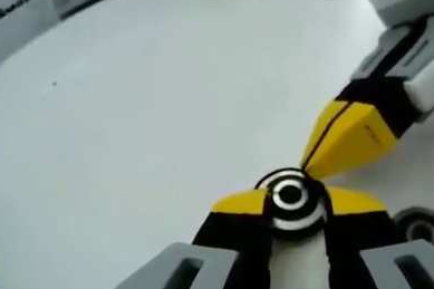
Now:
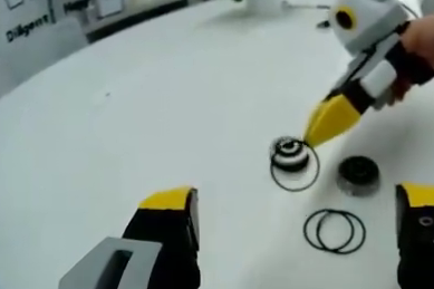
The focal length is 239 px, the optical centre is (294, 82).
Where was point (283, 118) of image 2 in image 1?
[281, 124]
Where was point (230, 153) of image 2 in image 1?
[191, 192]
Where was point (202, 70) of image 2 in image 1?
[168, 46]
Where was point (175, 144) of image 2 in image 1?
[113, 167]
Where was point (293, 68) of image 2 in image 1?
[293, 42]
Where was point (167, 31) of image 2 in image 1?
[141, 1]
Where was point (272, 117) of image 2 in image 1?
[262, 122]
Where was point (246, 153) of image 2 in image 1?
[217, 193]
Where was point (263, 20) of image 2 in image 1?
out of view
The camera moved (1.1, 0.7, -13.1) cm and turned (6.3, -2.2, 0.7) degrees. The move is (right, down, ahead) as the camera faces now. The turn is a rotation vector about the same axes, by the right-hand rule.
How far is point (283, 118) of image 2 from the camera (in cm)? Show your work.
In image 1: (281, 124)
Lens distortion: small
Without the rotation = (281, 124) rotated by (-6.3, 2.2, -0.7) degrees = (291, 152)
Shift in y = 152 - 118 = 34 px
Pixels from centre = 152 - 82 = 70 px
Depth = (focal length × move down - pixels from centre × move ahead) / shift = (239 × 0.7 - 70 × (-13.1)) / 34 = (167.3 - (-917)) / 34 = 1084.3 / 34 = 31.9 cm
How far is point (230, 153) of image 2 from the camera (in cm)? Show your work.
In image 1: (191, 192)
Lens distortion: too large to triangulate
Depth by eye ≈ 26.3 cm
